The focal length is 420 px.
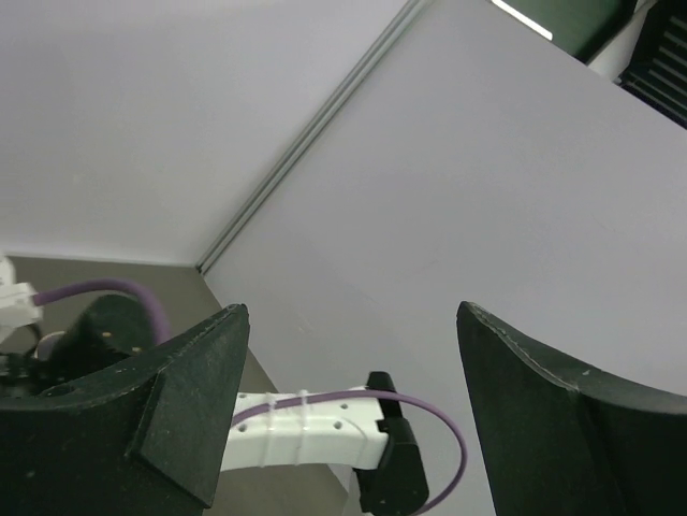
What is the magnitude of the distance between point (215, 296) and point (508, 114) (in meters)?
0.842

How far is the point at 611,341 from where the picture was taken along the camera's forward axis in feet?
2.361

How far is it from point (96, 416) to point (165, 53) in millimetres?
774

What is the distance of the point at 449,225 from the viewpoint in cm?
87.1

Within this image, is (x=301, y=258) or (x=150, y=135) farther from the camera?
(x=301, y=258)

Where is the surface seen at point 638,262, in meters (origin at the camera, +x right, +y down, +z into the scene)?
(0.494, 0.007, 0.708)

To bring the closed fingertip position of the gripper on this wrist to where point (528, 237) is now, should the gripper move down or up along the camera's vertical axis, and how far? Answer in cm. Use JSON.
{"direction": "up", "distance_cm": 6.0}

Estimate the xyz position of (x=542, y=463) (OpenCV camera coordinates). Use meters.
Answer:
(0.038, 0.040, 0.081)

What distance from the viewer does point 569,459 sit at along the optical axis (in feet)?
0.234

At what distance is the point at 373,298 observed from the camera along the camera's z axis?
0.942 meters

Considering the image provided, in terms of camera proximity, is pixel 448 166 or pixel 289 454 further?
pixel 448 166

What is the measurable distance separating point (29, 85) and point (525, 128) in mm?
833

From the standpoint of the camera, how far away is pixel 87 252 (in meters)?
0.873

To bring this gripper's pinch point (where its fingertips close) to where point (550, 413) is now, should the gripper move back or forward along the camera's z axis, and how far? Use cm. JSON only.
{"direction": "back", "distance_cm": 7.2}

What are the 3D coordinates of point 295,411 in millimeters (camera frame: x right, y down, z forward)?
(-49, 140, 385)

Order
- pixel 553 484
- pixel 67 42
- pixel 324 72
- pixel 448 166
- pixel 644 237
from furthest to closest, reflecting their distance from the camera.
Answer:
pixel 324 72 > pixel 448 166 > pixel 644 237 > pixel 67 42 > pixel 553 484

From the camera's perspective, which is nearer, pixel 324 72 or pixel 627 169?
pixel 627 169

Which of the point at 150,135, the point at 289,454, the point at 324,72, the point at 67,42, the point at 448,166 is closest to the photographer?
the point at 289,454

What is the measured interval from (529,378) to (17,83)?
76.2 centimetres

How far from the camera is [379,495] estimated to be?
40.0cm

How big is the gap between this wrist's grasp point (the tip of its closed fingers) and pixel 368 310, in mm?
802

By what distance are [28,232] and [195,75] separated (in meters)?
0.419

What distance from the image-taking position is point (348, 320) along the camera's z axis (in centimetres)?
96.6

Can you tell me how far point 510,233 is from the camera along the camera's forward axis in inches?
31.96

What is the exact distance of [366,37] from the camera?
0.963m

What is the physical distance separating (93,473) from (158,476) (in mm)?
21

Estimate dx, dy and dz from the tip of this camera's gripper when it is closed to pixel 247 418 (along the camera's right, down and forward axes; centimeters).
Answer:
(-9.1, 12.2, 22.0)
